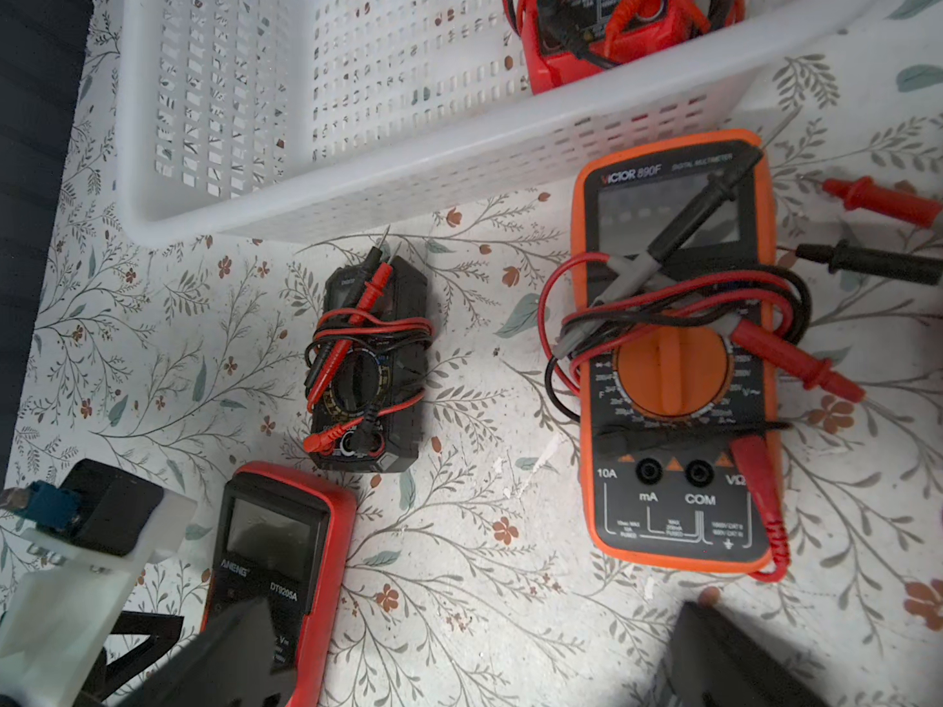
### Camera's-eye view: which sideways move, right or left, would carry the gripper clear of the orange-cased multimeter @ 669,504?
left

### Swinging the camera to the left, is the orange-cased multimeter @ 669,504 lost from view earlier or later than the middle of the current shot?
earlier

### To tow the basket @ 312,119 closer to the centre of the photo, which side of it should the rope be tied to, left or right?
right

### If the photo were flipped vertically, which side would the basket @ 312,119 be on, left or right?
left

